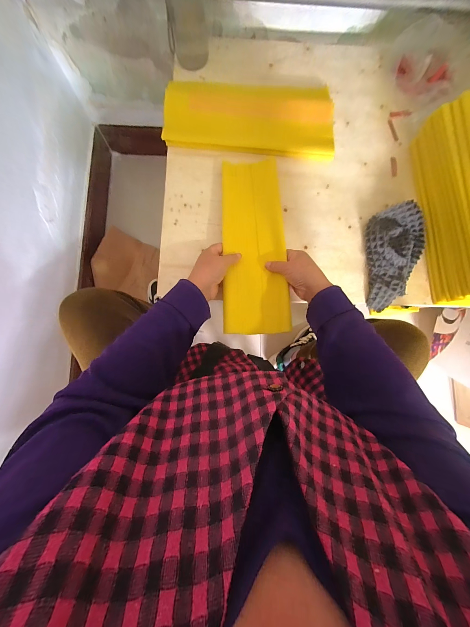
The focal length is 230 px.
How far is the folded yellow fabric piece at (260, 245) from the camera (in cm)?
45.3
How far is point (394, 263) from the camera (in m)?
0.453
